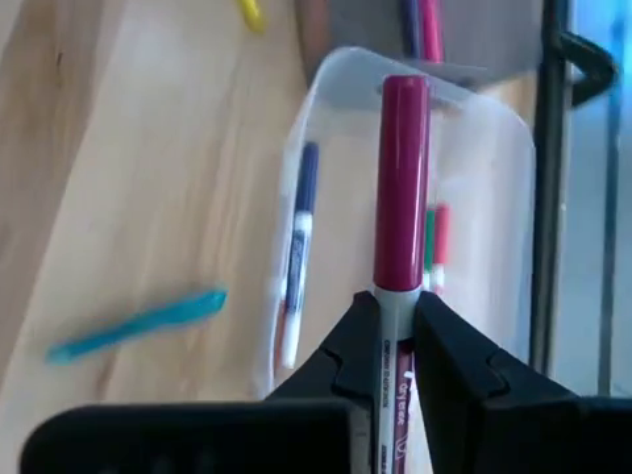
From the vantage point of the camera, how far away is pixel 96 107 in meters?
0.245

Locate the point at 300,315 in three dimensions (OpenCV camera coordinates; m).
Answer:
(-0.009, 0.048, 0.263)

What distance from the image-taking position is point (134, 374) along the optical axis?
0.232 metres

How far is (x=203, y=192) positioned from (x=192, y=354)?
0.303ft

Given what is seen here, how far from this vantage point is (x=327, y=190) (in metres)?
0.284

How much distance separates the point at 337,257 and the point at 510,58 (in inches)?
9.70

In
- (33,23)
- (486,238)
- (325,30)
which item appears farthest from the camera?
(486,238)

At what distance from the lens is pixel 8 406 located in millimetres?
212

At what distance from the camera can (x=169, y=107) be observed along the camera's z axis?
25.9cm

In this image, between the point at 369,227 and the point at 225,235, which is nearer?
the point at 225,235

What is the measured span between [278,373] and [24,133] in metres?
0.185

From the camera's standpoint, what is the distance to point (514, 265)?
0.329 m

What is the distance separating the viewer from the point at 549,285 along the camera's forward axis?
325 millimetres

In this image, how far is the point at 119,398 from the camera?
8.96 inches

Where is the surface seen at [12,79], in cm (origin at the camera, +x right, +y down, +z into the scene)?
(-15.5, -8.1, 23.4)

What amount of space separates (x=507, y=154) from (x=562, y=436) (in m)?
0.350

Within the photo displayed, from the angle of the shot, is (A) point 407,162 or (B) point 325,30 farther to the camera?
(B) point 325,30

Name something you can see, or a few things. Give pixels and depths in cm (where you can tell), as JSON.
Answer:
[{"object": "clear plastic bin", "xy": [508, 173]}, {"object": "magenta cap", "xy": [402, 186], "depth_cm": 9.2}]
